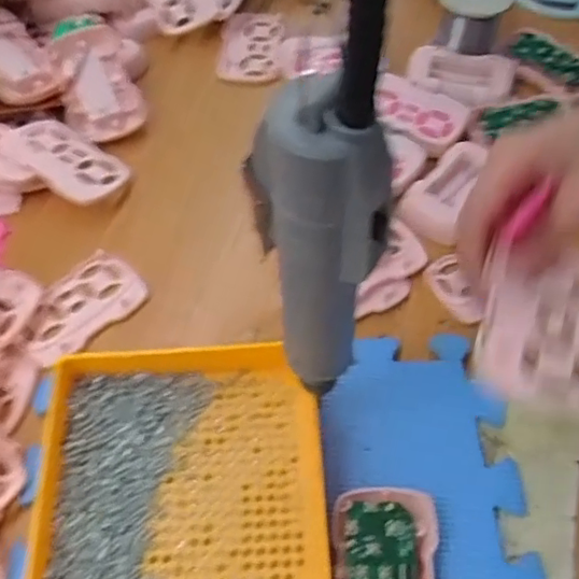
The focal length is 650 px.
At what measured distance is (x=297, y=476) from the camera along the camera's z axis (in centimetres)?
36.9

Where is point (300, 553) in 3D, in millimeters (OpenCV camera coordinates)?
(6, 141, 346)

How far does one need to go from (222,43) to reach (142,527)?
1.427 ft

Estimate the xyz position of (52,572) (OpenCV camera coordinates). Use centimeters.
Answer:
(-12.0, 14.4, 33.4)

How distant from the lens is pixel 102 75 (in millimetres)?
532

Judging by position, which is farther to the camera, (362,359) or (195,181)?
(195,181)

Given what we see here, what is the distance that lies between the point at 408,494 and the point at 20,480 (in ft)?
0.718

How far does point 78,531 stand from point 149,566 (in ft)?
0.137

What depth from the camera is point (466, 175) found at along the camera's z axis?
1.630ft

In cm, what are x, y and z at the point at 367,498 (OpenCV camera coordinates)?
(4.3, 11.4, 35.2)

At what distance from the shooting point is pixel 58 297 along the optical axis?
454mm

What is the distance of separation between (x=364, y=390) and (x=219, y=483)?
0.346ft

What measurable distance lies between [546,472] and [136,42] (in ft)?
1.563

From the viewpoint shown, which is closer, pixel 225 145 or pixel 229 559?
pixel 229 559

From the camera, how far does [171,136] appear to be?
54.7 centimetres

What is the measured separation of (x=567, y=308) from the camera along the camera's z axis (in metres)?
0.296

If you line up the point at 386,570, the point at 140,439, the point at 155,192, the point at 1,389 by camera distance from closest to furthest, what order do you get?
the point at 386,570 < the point at 140,439 < the point at 1,389 < the point at 155,192

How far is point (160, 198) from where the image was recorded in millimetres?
536

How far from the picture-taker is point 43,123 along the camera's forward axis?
1.681 feet

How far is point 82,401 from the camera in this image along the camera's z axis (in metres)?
0.387

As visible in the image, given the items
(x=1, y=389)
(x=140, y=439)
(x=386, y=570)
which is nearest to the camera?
(x=386, y=570)

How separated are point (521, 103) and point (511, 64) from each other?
0.051m
